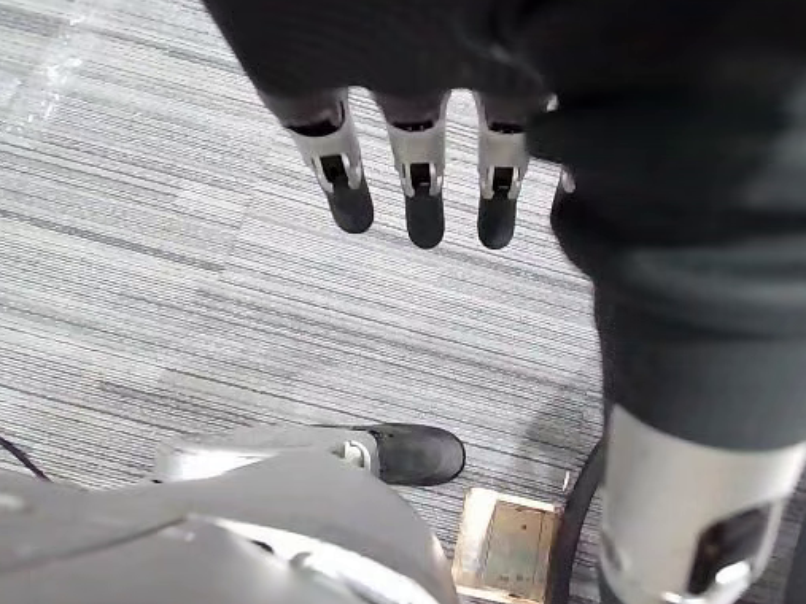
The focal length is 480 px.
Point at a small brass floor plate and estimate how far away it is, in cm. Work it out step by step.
Location: (506, 531)
Opposite edges: (495, 600), (514, 495)
Apparent size = sqrt((514 - 495)**2 + (600 - 495)**2) = 107 px
Actual size ~ 11.0 cm
Distance = focal length * actual size / apparent size = 480 * 11.0 / 107 = 49.3 cm
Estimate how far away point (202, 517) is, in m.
0.101
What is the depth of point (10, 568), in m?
0.073
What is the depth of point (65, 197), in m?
0.563
